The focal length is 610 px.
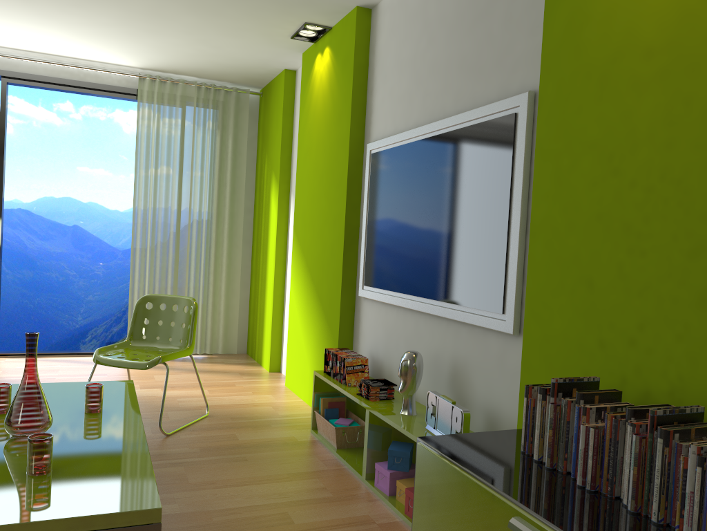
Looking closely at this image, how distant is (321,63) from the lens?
14.4 feet

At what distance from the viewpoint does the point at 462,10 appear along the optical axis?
285 cm

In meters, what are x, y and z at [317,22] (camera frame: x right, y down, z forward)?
(-0.24, -1.64, 4.13)

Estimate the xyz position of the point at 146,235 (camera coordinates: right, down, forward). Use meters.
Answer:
(-1.92, -0.28, 5.67)

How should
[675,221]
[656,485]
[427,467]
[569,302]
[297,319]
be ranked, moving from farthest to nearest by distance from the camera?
[297,319] → [569,302] → [427,467] → [675,221] → [656,485]

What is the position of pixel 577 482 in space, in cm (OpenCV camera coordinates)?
(56, 54, 154)

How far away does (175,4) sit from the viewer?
155 inches

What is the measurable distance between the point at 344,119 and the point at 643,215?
2491mm

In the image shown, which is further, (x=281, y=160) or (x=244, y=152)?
(x=244, y=152)

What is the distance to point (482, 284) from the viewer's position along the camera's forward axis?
8.42 ft

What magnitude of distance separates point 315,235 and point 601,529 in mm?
3251

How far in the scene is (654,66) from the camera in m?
1.72

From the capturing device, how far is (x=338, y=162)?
399cm

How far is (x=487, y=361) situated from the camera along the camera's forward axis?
2.56 metres

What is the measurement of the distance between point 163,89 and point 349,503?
14.2 ft

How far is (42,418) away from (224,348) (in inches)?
142

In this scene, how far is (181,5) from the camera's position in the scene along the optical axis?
13.0ft

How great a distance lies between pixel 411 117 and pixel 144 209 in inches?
128

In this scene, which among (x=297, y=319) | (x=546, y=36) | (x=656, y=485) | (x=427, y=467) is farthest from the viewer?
(x=297, y=319)

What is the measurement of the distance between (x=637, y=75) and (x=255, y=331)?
4.62 m

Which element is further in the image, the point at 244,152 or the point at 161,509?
the point at 244,152

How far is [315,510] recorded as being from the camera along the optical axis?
265cm

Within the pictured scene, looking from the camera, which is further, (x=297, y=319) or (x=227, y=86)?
(x=227, y=86)
